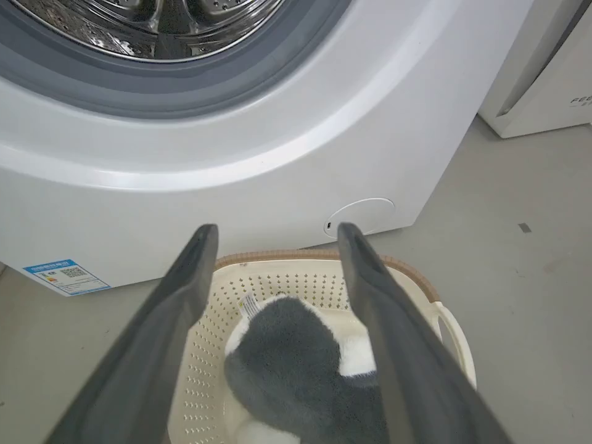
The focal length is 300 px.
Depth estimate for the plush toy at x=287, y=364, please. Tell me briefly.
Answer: Roughly 33.3cm.
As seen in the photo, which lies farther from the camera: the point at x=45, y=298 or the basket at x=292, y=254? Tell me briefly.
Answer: The point at x=45, y=298 is farther.
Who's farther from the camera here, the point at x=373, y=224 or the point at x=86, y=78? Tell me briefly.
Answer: The point at x=373, y=224 is further away.
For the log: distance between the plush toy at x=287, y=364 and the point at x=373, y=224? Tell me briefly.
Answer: Somewhere around 26.3cm.
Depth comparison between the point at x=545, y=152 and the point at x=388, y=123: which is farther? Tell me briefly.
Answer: Farther: the point at x=545, y=152
